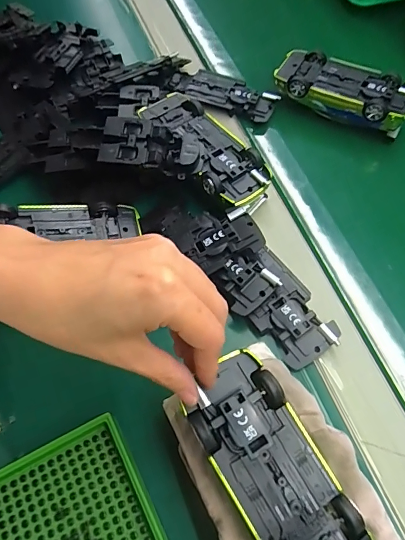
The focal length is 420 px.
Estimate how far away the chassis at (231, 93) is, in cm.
42.7
